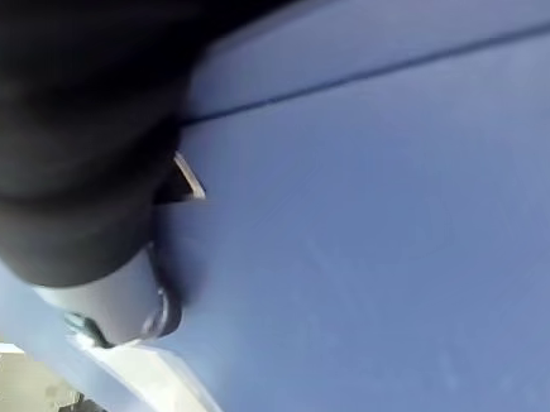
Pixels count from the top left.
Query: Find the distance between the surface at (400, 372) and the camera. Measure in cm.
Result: The surface at (400, 372) sits about 7.2 centimetres away.
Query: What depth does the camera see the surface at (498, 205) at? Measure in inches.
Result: Approximately 1.9 inches.
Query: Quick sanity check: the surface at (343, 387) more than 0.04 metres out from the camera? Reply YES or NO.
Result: YES.
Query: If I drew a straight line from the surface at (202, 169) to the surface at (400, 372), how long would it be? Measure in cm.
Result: Straight line: 5.2 centimetres.
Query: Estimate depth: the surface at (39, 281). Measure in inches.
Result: Looks like 2.8 inches.
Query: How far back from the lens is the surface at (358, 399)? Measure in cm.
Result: 8.2 centimetres from the camera.
